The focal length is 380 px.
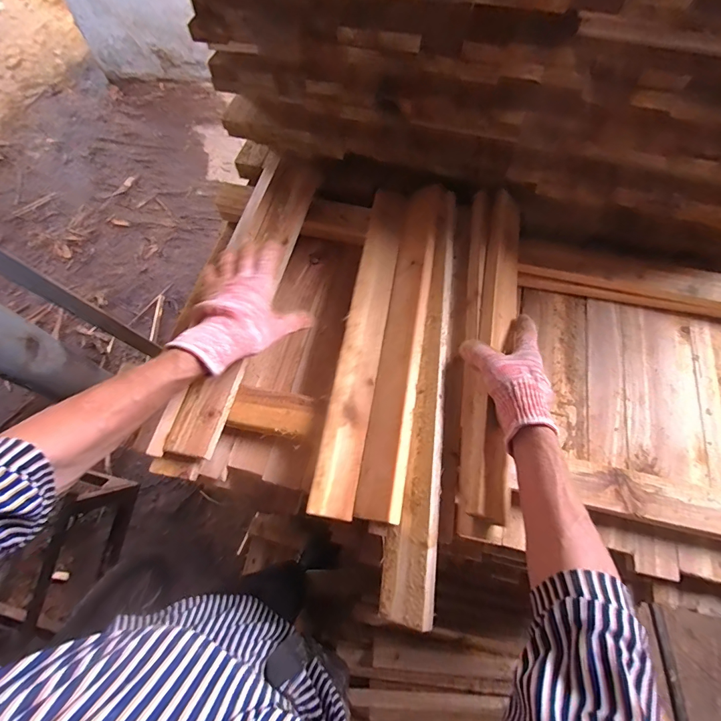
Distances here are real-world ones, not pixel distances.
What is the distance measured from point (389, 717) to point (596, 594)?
0.94 m

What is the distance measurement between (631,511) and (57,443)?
1.950ft

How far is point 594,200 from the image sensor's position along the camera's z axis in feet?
1.94

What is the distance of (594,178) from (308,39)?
0.45 meters

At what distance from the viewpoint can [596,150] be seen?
0.55 meters

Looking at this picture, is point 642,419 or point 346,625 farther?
point 346,625

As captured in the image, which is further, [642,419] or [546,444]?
[642,419]

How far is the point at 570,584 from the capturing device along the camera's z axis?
28.8cm

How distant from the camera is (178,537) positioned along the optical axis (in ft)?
6.55

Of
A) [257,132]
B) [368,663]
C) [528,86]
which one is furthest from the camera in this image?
[368,663]

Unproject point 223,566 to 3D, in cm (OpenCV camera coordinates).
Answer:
(-66.8, 100.8, 186.7)

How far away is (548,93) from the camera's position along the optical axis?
491mm

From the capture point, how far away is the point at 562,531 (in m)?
0.31

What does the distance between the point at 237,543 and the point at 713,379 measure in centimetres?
196.3

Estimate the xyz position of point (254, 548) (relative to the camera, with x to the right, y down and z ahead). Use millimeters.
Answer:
(-353, 628, 1274)

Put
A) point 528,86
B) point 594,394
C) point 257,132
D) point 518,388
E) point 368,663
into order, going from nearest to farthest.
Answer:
point 518,388 → point 528,86 → point 594,394 → point 257,132 → point 368,663

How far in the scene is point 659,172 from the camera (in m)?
0.55

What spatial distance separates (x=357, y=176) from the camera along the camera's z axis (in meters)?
0.65

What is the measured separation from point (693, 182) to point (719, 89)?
0.14m

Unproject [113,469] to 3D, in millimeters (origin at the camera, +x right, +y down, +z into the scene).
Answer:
(-1351, 594, 2088)

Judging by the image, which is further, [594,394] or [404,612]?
[594,394]

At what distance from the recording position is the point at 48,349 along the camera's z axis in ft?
2.61

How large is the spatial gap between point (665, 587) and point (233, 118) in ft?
3.10
